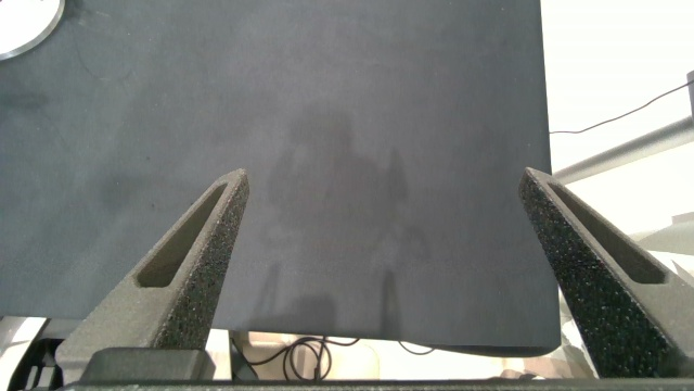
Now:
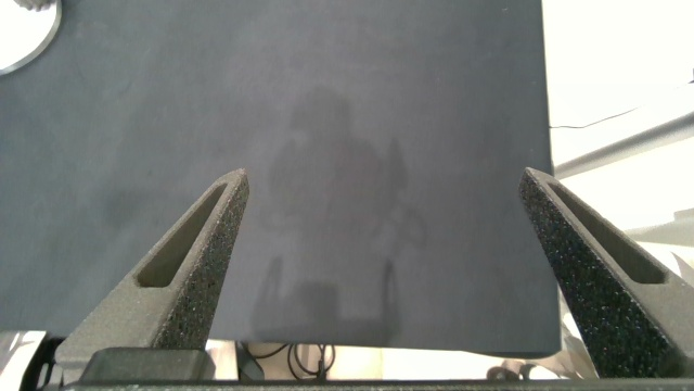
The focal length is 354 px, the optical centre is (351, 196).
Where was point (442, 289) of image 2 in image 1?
[441, 281]
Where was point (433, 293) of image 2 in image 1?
[431, 285]
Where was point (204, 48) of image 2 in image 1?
[205, 38]
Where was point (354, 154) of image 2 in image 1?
[352, 145]
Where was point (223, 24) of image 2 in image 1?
[225, 16]
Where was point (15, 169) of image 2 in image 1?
[12, 152]
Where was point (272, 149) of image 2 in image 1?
[271, 138]
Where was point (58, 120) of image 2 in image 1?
[57, 104]
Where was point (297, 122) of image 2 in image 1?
[296, 112]
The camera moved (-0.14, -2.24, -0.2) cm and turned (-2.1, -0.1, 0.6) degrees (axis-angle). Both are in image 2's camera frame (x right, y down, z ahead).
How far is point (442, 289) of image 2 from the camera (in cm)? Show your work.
Same point in image 1: (441, 281)
Lens distortion: small
Without the rotation = (441, 281) rotated by (2.1, 0.1, -0.6) degrees = (442, 266)
Shift in y = 266 - 289 = -23 px
Pixels from centre = 266 - 196 = 70 px
Depth = (focal length * move down - pixels from centre * move ahead) / shift = (354 * (-2.24) - 70 * (-0.2)) / (-23) = (-792.96 - (-14)) / (-23) = -778.96 / (-23) = 33.9 cm
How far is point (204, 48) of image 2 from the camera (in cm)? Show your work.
Same point in image 1: (205, 38)
Lens distortion: small
Without the rotation = (205, 38) rotated by (2.1, 0.1, -0.6) degrees = (201, 24)
Shift in y = 24 - 48 = -24 px
Pixels from centre = 24 - 196 = -172 px
Depth = (focal length * move down - pixels from centre * move ahead) / shift = (354 * (-2.24) - (-172) * (-0.2)) / (-24) = (-792.96 - 34.4) / (-24) = -827.36 / (-24) = 34.5 cm
